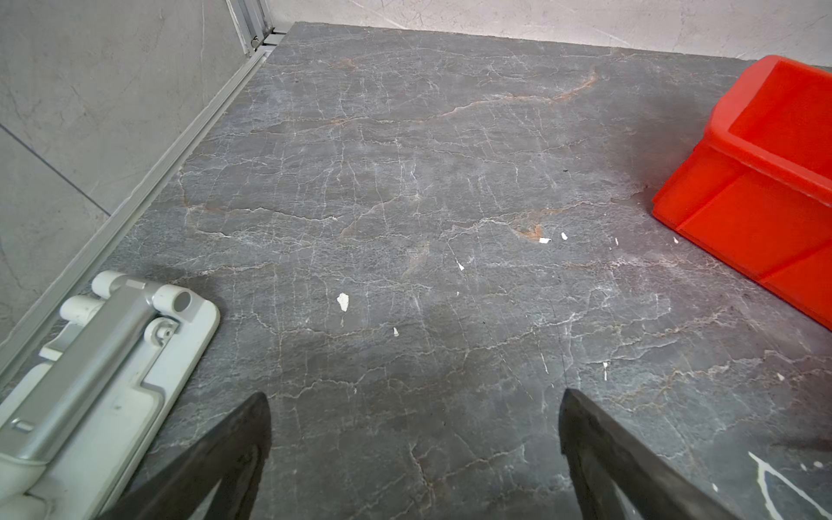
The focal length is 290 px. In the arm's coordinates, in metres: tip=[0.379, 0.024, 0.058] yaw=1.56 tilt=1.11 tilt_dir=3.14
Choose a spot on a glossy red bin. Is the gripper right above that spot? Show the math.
Glossy red bin: pixel (746, 197)
Where the gripper would land: (413, 434)
Error right in the picture ≈ 0.178 m
Error up in the picture ≈ 0.094 m
Picture right, in the arm's axes = (cos(yaw), sin(yaw)) = (cos(1.56), sin(1.56)) = (0.011, 1.000)
Picture up, in the arm's axes = (-sin(yaw), cos(yaw)) = (-1.000, 0.011)
Move = error right * picture right + error up * picture up = 0.178 * (0.011, 1.000) + 0.094 * (-1.000, 0.011) = (-0.092, 0.179) m
Goal = tip + move = (0.379, 0.024) + (-0.092, 0.179) = (0.287, 0.203) m
Length of the move = sqrt((-0.092)^2 + 0.179^2) = 0.201 m
Lined up (within 0.02 m)? 0.201 >= 0.02, so no
